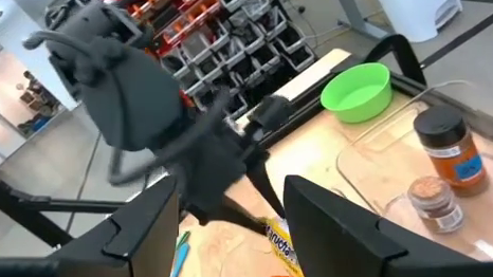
what length is the jar at (441, 128)
A: 5.5 centimetres
B: 23.6 centimetres
C: 11.4 centimetres
C: 11.4 centimetres
how far away is the jar at (441, 128) from the camera in this shot
A: 21.5 centimetres
B: 13.1 centimetres
C: 35.2 centimetres
D: 57.6 centimetres
C: 35.2 centimetres
Report the depth value at the green bowl.
A: 20.1 centimetres
B: 61.5 centimetres
C: 42.4 centimetres
D: 29.2 centimetres
B: 61.5 centimetres
